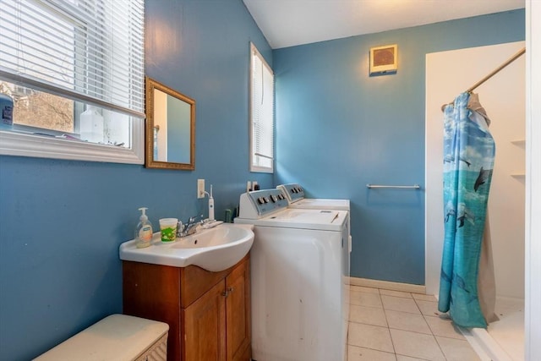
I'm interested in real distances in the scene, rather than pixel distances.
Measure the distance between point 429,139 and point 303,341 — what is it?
7.11ft

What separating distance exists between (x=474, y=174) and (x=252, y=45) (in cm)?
217

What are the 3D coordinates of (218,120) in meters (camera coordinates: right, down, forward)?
(-0.38, -0.44, 1.71)

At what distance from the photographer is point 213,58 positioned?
164 centimetres

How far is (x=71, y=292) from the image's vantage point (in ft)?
2.66

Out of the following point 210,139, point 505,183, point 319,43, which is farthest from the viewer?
point 319,43

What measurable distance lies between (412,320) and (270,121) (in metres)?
2.36

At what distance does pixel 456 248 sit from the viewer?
1792 mm

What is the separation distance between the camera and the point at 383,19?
7.57ft

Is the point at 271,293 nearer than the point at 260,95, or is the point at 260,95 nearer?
the point at 271,293

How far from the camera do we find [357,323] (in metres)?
1.90

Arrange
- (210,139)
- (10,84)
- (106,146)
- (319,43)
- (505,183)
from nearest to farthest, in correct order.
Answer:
(10,84)
(106,146)
(210,139)
(505,183)
(319,43)

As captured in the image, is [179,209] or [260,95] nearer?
[179,209]

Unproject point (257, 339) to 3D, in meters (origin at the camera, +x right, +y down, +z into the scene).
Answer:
(-0.08, 1.01, 1.50)

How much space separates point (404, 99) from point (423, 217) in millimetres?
1237

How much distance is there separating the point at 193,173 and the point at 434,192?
90.1 inches

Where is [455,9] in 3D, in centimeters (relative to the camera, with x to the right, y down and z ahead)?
(172, -159, 219)

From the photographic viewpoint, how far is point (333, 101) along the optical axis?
2.67 metres

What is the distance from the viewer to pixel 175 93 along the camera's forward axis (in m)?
1.27

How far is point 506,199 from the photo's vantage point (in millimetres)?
2145

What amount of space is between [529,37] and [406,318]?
202 cm

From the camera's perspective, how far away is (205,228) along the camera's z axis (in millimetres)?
1363

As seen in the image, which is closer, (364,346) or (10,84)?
(10,84)
